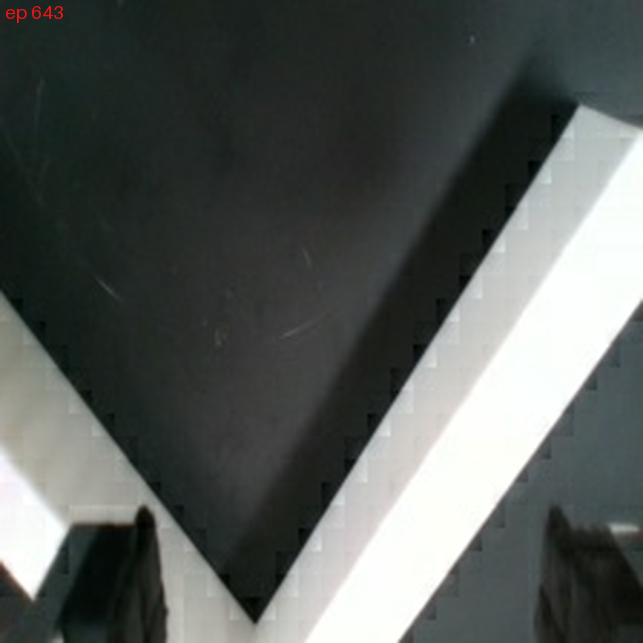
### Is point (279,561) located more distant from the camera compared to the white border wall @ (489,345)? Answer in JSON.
{"result": true}

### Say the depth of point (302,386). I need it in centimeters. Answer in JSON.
{"result_cm": 15}

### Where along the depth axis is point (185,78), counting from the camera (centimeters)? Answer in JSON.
{"result_cm": 14}

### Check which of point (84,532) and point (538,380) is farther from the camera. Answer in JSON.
{"result": "point (538,380)"}

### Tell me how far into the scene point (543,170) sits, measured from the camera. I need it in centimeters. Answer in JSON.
{"result_cm": 14}

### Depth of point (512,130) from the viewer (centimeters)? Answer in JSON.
{"result_cm": 14}

